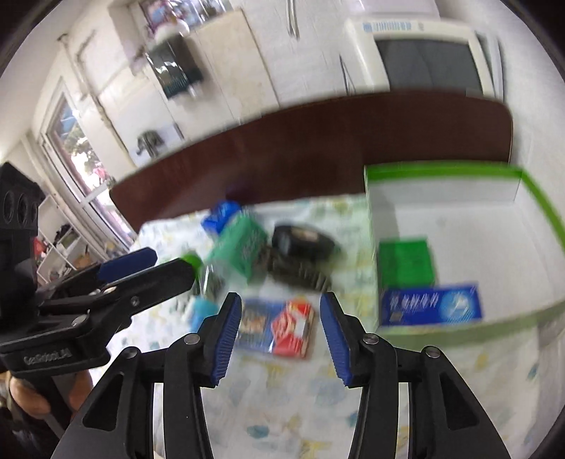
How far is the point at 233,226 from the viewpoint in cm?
27.2

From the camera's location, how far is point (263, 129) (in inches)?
9.85

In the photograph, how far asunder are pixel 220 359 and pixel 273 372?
0.476ft

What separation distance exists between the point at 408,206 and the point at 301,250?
16.9cm

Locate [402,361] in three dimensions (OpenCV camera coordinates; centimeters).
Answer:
(4.7, 4.6, 6.5)

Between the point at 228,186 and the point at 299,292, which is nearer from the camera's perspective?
the point at 299,292

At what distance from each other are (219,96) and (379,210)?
2.424 feet

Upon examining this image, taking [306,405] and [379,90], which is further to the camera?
[379,90]

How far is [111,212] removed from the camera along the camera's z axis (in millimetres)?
1767

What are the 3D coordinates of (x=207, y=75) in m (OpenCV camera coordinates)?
(-0.274, -0.619, 0.604)

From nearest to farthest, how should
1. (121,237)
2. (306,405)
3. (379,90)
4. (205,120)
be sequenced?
1. (306,405)
2. (379,90)
3. (205,120)
4. (121,237)

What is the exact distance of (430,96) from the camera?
0.160 m

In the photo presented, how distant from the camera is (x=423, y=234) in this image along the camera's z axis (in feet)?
0.759

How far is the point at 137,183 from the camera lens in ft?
1.234

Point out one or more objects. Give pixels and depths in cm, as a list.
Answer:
- blue carton (431, 307): 15.7 cm
- green carton (406, 263): 19.6 cm
- green-rimmed white box (459, 226): 21.5 cm

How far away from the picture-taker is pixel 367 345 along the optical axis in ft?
0.232

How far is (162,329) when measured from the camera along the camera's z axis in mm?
269

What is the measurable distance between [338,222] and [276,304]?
14.7 centimetres
